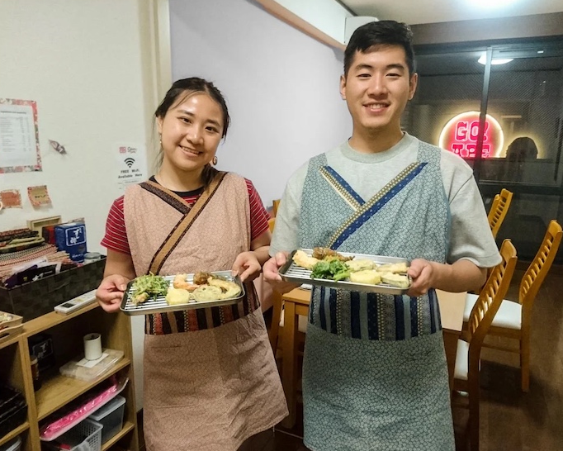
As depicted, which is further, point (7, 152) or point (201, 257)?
point (7, 152)

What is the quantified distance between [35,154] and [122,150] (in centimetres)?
37

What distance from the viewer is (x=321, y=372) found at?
109 cm

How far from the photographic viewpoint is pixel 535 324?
3.25 m

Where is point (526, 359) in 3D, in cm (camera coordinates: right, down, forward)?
(136, 74, 236)

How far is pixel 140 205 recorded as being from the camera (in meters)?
1.14

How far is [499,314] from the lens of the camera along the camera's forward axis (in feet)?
7.75

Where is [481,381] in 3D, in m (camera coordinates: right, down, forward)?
(1.19, 0.92, 2.51)

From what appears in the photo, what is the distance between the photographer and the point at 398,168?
1003mm

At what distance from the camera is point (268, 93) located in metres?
2.95

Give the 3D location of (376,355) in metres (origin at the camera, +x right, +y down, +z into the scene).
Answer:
(0.23, 0.31, 1.01)

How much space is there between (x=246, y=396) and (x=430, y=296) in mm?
610

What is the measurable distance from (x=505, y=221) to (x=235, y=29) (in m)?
3.79

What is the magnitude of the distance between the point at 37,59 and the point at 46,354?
1.04 m

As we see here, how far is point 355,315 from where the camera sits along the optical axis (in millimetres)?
1013

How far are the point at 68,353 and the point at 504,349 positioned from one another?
7.25ft

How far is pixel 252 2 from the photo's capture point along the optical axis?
2.64 m

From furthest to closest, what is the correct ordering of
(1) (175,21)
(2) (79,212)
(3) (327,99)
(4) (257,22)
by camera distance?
(3) (327,99), (4) (257,22), (1) (175,21), (2) (79,212)

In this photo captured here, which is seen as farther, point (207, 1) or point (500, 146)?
point (500, 146)

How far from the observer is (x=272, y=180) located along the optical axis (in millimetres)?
3198

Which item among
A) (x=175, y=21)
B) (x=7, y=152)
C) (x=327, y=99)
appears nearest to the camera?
(x=7, y=152)

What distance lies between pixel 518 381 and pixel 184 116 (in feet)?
8.11

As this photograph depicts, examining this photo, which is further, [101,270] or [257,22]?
[257,22]
